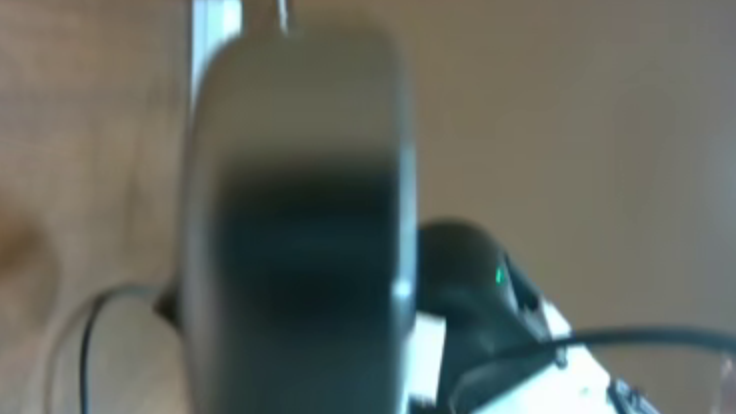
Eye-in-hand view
How far is the spot at (643,391) from where the picture was taken? I need it in centimetres. No need to be exact.
Answer: 96 centimeters
From where the camera sits, does the spot at (585,259) lie nearer than the spot at (623,401)? (yes/no)
Answer: no
Let me know the depth of the spot at (615,287). I need it in centimetres. No need to be exact.
Answer: 92 centimeters
The spot at (271,1) vs the spot at (573,205), which is nearer the lens?
Answer: the spot at (271,1)
I want to know how far the spot at (587,161) is from the camera. I need it in centimetres. No need to be exact.
Answer: 88 centimeters
